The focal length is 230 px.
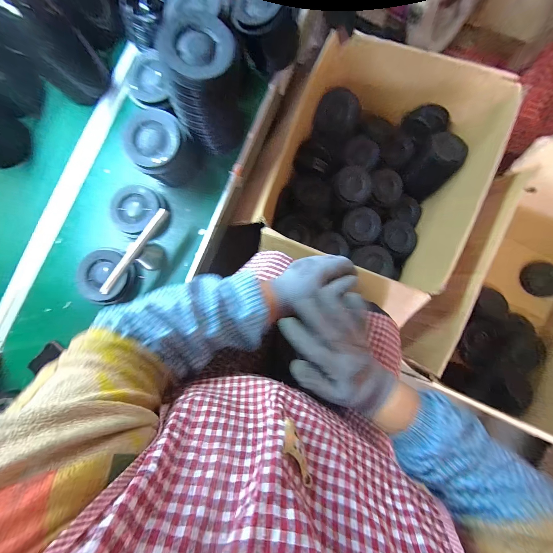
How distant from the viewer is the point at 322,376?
28.0 centimetres

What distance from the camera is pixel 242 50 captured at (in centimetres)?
53.1

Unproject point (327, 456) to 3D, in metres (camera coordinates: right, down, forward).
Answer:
(0.048, 0.171, 0.220)

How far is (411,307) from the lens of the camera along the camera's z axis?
543mm

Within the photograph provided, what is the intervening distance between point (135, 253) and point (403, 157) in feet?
2.92

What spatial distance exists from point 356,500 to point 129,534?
0.17m

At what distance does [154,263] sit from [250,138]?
0.37m

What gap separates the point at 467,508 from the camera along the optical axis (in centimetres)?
24.1

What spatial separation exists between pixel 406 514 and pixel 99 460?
251 mm

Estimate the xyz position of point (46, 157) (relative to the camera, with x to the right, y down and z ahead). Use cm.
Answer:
(-59.2, -30.7, 59.7)

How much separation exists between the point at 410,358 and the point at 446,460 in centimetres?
41.7

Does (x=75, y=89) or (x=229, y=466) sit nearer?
(x=229, y=466)

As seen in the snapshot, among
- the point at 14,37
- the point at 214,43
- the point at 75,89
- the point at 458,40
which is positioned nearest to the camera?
the point at 214,43

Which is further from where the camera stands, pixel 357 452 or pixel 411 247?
pixel 411 247

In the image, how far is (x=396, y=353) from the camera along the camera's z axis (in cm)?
41.7

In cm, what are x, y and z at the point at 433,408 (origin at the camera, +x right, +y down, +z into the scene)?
(18.3, 15.4, 27.1)

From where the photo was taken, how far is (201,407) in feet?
0.77

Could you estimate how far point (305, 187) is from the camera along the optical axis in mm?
748

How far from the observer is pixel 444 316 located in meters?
0.60

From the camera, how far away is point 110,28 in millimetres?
588

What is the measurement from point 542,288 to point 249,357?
1.13m

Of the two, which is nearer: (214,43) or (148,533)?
(148,533)

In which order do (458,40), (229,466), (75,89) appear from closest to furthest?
(229,466) → (75,89) → (458,40)
